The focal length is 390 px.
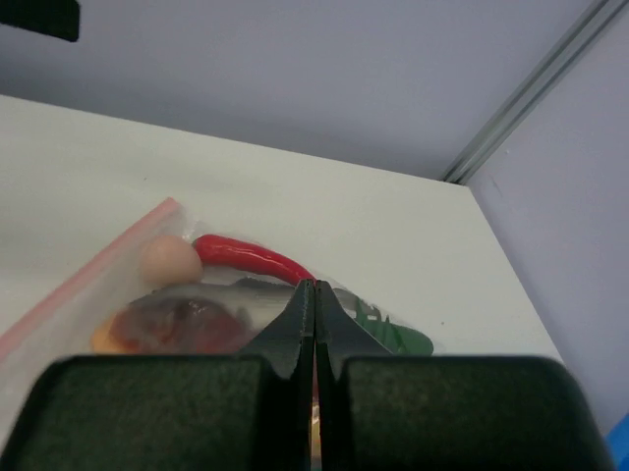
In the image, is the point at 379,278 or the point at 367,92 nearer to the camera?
the point at 379,278

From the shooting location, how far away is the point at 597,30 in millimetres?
504

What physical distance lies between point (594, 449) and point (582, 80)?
0.644m

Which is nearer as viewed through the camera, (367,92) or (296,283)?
(296,283)

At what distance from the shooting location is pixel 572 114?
532 millimetres

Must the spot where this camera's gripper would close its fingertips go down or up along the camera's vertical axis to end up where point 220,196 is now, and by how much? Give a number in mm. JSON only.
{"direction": "up", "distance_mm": 69}

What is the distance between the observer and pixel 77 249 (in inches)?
13.48

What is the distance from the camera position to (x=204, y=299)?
0.311 metres

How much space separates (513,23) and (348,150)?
28.2 cm

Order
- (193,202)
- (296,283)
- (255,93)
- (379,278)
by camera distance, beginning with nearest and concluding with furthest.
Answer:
(296,283), (193,202), (379,278), (255,93)

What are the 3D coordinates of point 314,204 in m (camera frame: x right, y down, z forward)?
(-0.005, -0.046, 0.503)

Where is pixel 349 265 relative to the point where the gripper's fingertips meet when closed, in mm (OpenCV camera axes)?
(39, 11, 313)

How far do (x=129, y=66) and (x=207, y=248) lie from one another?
271mm

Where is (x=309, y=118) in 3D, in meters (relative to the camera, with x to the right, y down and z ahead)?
(-0.014, -0.180, 0.569)

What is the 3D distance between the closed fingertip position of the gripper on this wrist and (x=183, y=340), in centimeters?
17.5

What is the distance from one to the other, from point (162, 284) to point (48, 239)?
4.49 inches

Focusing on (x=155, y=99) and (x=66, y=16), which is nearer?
(x=66, y=16)

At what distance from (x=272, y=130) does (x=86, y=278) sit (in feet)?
1.114

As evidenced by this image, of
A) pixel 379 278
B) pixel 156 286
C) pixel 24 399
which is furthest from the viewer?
pixel 379 278

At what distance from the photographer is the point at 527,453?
1.15 inches

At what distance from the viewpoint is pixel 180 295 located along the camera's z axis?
1.008ft

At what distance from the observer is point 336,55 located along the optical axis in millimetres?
496

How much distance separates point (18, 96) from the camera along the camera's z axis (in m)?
0.460

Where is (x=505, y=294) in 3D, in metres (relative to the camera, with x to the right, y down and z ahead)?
(0.266, 0.079, 0.544)

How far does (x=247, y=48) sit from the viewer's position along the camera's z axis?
1.538 feet

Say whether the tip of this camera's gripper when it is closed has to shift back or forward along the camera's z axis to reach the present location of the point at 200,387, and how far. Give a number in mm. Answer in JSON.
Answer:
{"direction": "back", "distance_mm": 117}

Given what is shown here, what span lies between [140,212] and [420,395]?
409mm
